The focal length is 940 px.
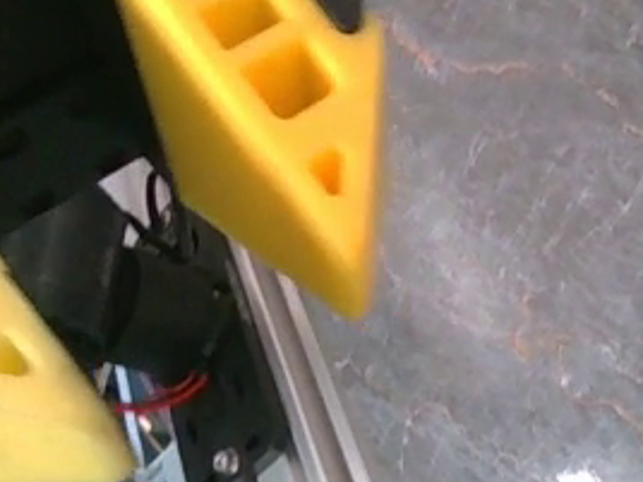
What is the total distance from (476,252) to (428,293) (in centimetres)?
3.0

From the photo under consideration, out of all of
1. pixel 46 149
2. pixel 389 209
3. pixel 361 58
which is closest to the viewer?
pixel 361 58

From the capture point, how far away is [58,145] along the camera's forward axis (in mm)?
174

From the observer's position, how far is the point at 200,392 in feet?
1.669

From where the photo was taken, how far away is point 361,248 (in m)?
0.119

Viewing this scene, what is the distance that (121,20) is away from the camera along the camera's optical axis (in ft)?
0.473

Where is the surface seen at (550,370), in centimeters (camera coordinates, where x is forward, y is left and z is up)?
(36.9, -9.1, -5.2)

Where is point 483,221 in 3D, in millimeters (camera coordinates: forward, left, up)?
(420, -73, 9)

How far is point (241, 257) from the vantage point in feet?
1.754

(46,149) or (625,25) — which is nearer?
(46,149)

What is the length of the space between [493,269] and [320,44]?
29.0 centimetres

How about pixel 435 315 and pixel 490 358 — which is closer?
pixel 490 358

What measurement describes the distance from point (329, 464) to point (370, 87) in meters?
0.335

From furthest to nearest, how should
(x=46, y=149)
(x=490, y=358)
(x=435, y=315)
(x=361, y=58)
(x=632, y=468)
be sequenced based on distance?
(x=435, y=315)
(x=490, y=358)
(x=632, y=468)
(x=46, y=149)
(x=361, y=58)

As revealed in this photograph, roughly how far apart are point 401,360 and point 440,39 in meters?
0.169

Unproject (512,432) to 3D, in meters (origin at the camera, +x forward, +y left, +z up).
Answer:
(0.372, -0.077, -0.077)

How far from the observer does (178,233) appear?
0.562 metres

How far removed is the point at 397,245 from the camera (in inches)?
17.88

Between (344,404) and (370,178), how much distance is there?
1.096 feet

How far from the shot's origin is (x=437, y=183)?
0.448m

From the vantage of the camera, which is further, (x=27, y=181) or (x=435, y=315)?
(x=435, y=315)

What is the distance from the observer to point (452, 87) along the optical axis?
463 mm
